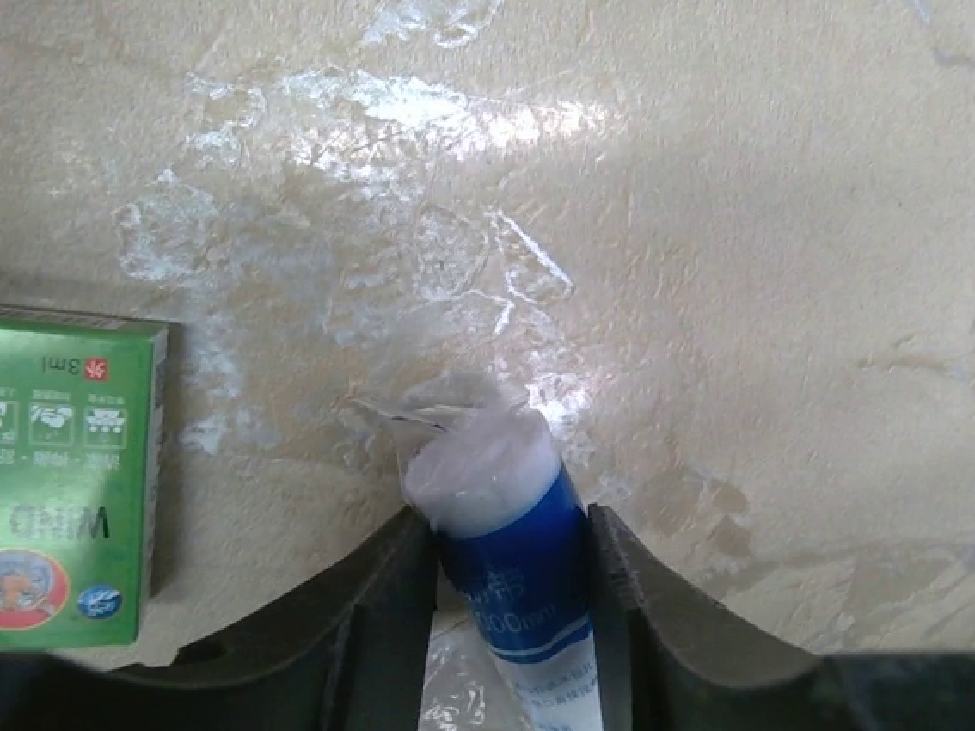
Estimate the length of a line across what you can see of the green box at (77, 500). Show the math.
Physical span ≈ 5.9 cm
Edges: (77, 315), (77, 647)
Apparent span = 647 - 315 = 332 px
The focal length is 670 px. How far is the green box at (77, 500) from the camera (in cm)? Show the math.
Depth = focal length · physical span / apparent span = 670 · 5.9 / 332 = 11.9 cm
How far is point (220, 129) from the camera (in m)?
0.12
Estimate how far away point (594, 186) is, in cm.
14.6
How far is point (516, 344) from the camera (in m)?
0.15
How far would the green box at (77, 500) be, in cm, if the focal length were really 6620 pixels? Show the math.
Depth = focal length · physical span / apparent span = 6620 · 5.9 / 332 = 117.6 cm
